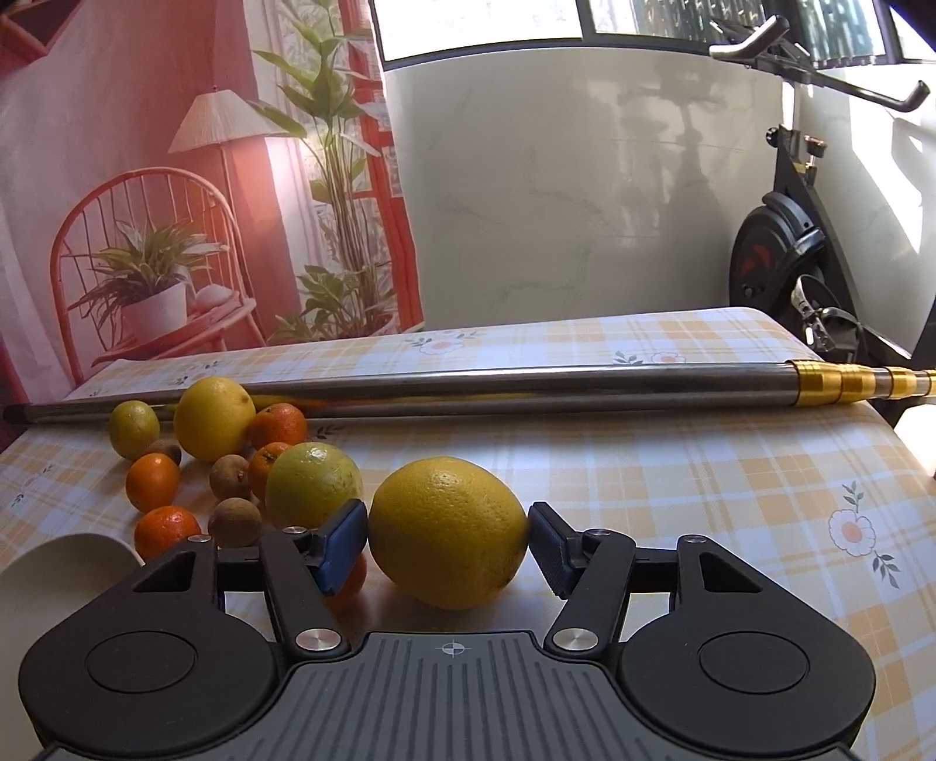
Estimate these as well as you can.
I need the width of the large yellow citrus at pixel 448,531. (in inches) Approx. 1.9 in
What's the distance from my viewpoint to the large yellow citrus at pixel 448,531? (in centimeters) Approx. 11.8 cm
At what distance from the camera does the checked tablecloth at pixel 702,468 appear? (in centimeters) Approx. 19.6 cm
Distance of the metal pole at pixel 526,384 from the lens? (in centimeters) Approx. 25.1 cm
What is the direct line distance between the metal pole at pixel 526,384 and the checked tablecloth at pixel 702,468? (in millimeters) Approx. 111 mm
